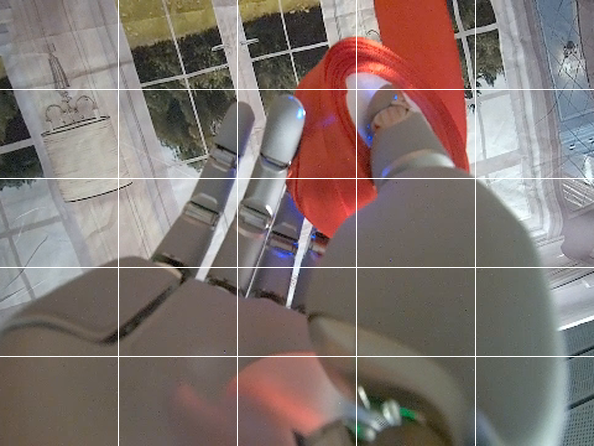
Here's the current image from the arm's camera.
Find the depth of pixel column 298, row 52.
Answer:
0.514 m
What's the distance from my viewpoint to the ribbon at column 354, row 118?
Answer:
0.107 m
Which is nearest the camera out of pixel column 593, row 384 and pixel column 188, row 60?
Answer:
Pixel column 188, row 60
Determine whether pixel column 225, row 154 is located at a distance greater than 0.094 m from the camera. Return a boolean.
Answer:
True
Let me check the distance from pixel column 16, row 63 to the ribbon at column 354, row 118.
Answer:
0.609 m
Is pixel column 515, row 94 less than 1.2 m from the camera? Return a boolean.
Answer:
True
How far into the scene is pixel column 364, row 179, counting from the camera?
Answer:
0.103 m
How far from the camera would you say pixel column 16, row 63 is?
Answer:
0.438 m
